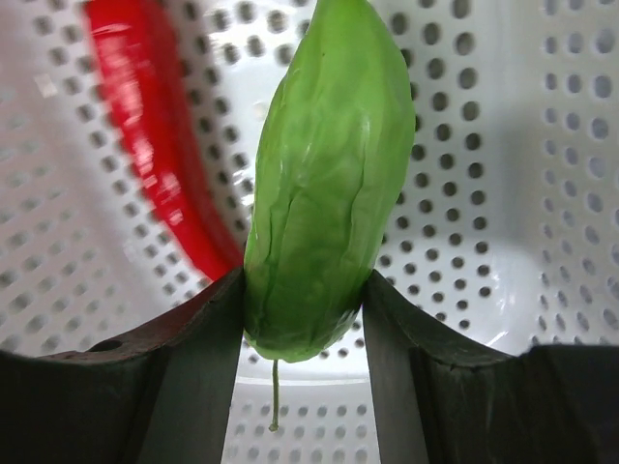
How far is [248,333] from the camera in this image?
0.134 metres

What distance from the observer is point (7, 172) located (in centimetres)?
15.6

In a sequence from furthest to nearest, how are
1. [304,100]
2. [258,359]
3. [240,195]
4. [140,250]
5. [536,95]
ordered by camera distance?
[258,359] → [140,250] → [240,195] → [536,95] → [304,100]

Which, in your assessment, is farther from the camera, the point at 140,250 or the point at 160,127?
the point at 140,250

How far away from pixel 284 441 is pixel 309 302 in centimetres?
12.1

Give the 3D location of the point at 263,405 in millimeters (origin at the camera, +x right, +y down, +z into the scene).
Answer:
(-31, 101, 217)

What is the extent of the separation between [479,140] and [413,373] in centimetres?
11.1

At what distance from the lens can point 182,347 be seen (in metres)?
0.079

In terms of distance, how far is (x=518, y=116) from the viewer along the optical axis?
0.140 meters

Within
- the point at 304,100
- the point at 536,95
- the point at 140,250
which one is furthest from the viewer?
the point at 140,250

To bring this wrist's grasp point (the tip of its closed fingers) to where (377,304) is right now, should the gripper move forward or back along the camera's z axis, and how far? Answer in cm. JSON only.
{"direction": "back", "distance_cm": 4.1}

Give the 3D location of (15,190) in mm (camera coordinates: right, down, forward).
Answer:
(-127, -16, 158)

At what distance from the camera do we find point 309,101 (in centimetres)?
9.8

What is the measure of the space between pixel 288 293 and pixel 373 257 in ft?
0.097

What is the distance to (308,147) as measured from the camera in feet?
0.323

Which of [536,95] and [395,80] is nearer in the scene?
[395,80]

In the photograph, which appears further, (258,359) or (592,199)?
(258,359)

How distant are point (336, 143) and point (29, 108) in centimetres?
14.9

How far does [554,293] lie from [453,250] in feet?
0.139

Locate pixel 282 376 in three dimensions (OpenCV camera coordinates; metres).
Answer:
(-0.020, 0.085, 0.221)

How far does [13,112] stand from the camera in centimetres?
15.9

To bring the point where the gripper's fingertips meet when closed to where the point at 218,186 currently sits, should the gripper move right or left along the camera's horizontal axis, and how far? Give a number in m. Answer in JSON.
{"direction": "left", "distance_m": 0.040}

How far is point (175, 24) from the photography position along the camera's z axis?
146 millimetres

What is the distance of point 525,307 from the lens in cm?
17.0

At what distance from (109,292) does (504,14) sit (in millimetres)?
211

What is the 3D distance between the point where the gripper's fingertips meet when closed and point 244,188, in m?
0.052

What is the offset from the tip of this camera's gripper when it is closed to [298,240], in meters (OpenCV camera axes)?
(0.000, -0.015, -0.040)
